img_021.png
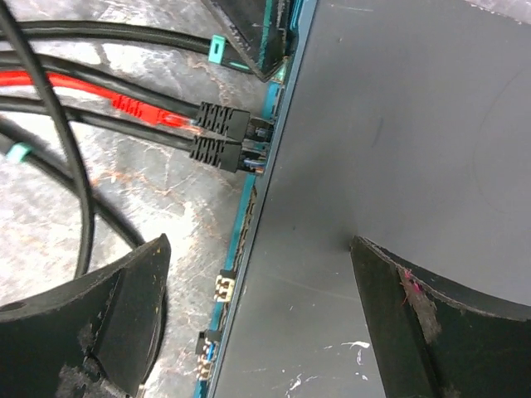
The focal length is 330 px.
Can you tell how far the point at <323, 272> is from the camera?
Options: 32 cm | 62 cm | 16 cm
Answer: 16 cm
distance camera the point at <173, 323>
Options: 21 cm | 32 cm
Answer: 21 cm
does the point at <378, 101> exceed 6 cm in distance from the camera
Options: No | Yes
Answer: Yes
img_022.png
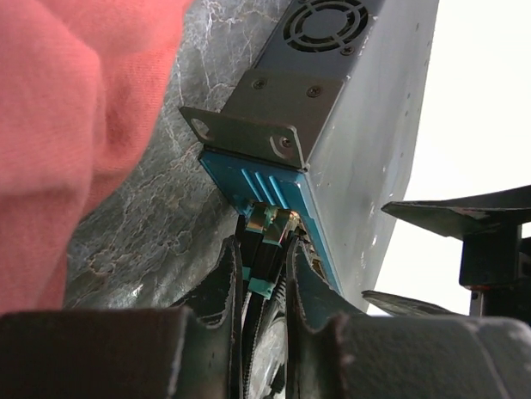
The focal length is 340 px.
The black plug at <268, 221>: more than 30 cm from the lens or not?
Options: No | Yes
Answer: No
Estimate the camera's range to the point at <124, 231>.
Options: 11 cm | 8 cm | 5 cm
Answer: 11 cm
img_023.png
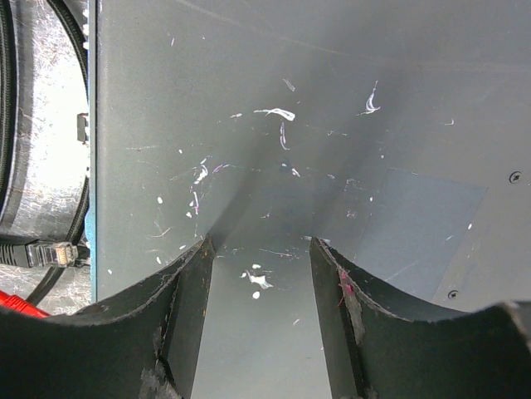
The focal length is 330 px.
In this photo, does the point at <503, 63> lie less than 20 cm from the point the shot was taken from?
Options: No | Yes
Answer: Yes
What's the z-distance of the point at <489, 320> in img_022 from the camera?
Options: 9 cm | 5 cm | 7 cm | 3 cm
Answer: 3 cm
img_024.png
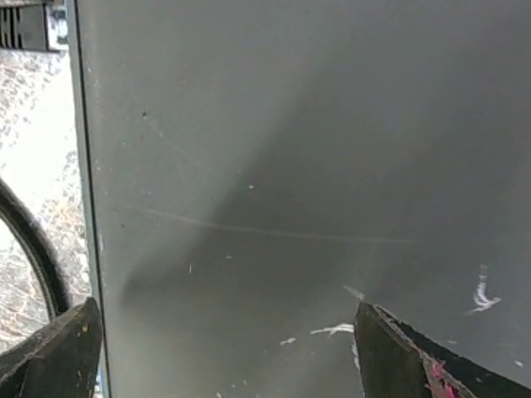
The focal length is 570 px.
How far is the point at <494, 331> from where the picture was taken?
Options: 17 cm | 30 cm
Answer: 17 cm
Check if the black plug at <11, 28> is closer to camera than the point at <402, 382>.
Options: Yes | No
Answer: No
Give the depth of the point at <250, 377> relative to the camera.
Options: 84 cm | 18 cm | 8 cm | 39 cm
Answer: 18 cm
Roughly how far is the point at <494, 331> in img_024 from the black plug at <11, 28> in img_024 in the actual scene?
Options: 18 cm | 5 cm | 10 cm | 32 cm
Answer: 18 cm
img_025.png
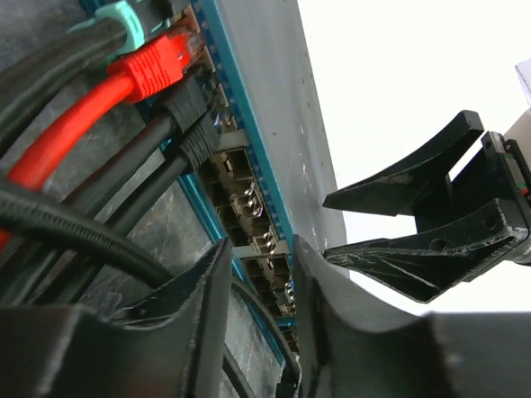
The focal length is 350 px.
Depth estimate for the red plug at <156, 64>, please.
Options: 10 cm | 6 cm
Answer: 10 cm
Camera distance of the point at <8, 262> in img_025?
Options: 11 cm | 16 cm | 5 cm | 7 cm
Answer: 7 cm
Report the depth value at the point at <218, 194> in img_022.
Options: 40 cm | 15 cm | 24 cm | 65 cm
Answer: 15 cm
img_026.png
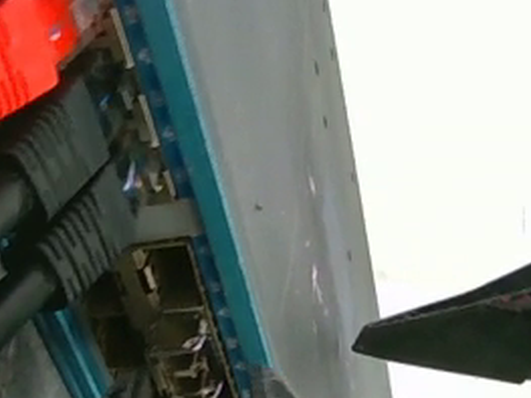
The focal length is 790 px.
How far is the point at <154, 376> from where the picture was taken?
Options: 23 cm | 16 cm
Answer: 16 cm
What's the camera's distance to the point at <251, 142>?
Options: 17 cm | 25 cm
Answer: 17 cm
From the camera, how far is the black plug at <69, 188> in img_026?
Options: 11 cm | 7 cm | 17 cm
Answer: 11 cm
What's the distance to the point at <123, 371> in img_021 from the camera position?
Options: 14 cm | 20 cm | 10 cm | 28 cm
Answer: 10 cm
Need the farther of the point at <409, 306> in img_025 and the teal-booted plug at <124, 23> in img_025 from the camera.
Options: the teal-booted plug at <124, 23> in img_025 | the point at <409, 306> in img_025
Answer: the point at <409, 306> in img_025
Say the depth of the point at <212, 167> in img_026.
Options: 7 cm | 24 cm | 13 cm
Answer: 13 cm
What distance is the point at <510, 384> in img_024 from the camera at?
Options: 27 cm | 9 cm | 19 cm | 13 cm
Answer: 9 cm
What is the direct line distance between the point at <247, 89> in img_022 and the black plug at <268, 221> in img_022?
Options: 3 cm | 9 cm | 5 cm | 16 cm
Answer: 5 cm
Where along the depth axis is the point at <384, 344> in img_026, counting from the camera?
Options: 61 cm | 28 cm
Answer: 28 cm
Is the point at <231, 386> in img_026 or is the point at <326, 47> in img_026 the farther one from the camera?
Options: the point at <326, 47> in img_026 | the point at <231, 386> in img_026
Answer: the point at <326, 47> in img_026
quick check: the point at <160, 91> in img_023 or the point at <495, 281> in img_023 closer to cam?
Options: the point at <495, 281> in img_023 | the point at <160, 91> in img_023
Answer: the point at <160, 91> in img_023
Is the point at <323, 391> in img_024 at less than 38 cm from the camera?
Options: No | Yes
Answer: Yes
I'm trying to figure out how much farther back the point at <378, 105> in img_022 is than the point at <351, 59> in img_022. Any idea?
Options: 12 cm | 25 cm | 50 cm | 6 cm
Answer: 6 cm
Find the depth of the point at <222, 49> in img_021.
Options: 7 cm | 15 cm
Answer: 15 cm
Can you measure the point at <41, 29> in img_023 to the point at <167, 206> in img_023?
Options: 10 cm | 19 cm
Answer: 10 cm
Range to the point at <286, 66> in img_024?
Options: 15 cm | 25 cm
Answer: 15 cm
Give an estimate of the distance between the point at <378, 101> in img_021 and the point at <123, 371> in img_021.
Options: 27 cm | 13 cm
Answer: 13 cm
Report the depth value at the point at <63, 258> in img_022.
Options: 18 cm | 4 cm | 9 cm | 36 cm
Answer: 9 cm
